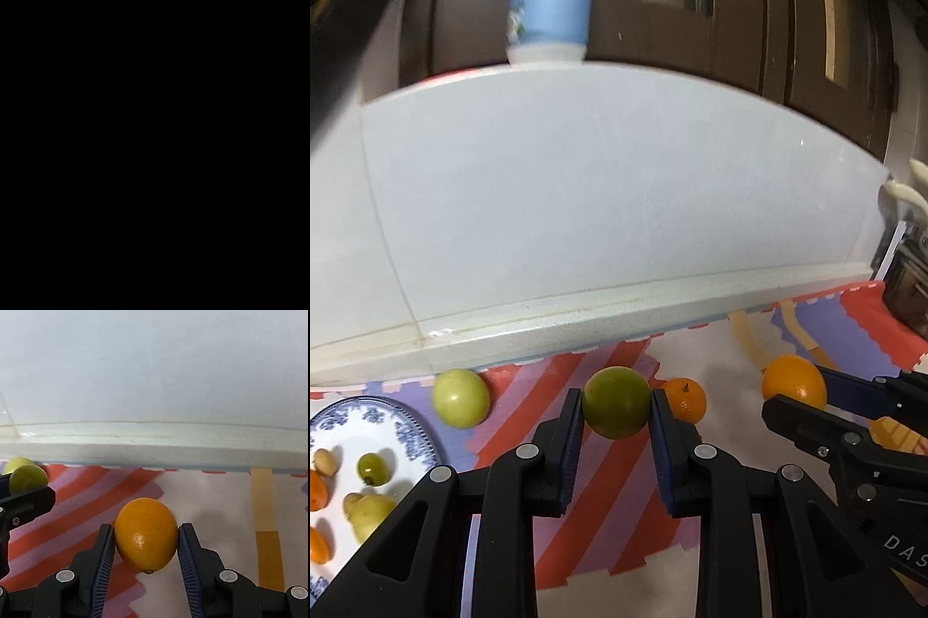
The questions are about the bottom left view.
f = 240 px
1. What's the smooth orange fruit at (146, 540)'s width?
around 1.4 inches
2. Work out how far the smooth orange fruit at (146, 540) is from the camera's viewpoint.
around 4.2 inches
